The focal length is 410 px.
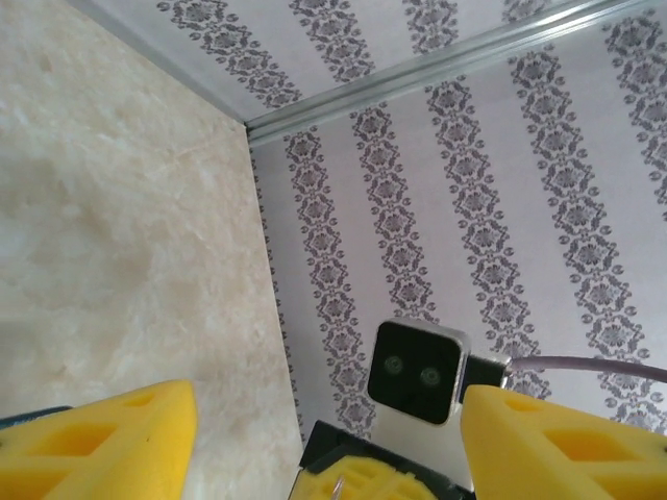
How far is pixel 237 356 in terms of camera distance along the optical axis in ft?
1.71

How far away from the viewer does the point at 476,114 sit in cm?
66.4

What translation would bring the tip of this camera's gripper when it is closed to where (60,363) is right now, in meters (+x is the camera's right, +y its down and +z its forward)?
(-0.197, 0.047, 0.206)

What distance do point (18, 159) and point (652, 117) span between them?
765 mm

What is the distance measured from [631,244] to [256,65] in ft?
1.99

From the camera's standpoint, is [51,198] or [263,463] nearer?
[51,198]

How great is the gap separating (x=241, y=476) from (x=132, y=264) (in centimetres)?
27.2

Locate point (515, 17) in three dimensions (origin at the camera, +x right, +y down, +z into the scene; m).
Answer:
(0.288, -0.360, 0.618)

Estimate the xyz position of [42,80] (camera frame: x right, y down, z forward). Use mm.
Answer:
(-240, -146, 341)

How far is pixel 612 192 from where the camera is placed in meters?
0.59

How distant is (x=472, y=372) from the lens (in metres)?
0.19

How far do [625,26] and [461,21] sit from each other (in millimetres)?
242

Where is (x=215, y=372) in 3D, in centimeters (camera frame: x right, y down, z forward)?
(-12.8, 13.7, 47.1)

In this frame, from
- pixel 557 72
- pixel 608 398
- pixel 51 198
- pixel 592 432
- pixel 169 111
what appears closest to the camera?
pixel 592 432

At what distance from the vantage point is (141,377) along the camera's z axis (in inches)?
14.49

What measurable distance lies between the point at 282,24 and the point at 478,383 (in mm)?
529

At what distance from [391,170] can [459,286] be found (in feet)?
0.74

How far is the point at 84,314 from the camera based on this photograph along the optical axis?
12.93 inches

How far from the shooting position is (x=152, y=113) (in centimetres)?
47.4

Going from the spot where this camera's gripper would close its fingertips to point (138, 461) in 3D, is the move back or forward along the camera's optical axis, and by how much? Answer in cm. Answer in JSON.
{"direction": "back", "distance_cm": 2.7}

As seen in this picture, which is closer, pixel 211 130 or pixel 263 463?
pixel 263 463

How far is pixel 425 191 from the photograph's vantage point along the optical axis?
683 millimetres

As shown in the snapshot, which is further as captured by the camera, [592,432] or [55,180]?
[55,180]

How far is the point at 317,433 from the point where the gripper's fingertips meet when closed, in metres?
0.12

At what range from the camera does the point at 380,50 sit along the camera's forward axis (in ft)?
2.09

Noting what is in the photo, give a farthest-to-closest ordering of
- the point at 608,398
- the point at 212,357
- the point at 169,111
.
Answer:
1. the point at 608,398
2. the point at 169,111
3. the point at 212,357

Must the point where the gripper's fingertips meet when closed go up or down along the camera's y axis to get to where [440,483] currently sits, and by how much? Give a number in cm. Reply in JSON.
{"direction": "down", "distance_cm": 5.8}
